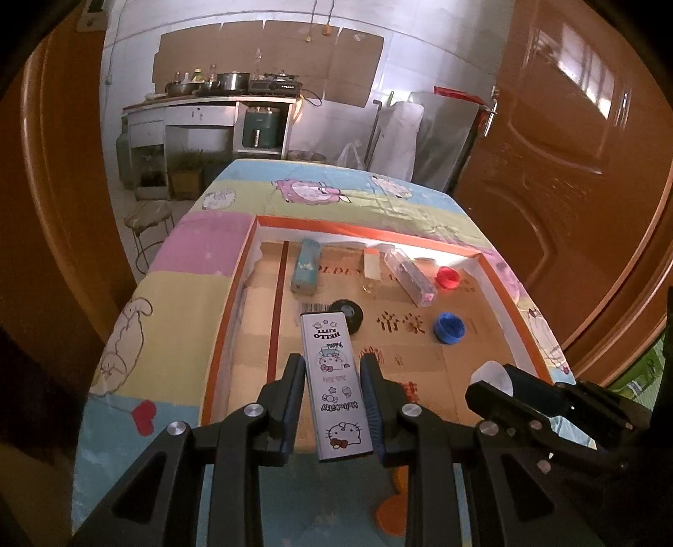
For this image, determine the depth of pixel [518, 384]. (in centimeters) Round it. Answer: It's about 13 centimeters away.
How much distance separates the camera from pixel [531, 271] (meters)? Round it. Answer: Pixel [531, 271] sits about 0.59 meters away.
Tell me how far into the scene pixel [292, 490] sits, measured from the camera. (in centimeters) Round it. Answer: Its depth is about 12 centimeters.
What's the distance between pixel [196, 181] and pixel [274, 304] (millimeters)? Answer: Somewhere around 1749 millimeters.
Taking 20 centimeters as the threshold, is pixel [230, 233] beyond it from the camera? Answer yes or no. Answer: Yes
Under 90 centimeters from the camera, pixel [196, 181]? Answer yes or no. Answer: No
